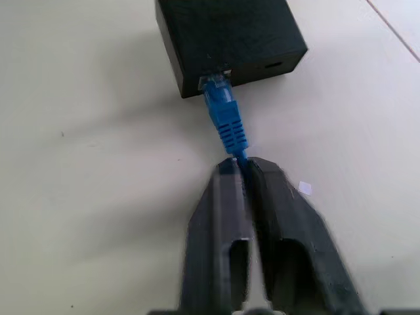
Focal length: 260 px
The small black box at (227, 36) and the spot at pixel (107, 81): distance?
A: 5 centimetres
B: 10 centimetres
A
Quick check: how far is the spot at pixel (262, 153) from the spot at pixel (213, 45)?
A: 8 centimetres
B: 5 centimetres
B
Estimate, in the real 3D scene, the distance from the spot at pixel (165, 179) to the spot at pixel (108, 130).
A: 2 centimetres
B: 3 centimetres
B
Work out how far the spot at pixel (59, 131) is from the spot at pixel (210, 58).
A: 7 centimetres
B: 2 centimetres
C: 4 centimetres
A
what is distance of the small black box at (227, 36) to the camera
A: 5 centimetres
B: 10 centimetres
B
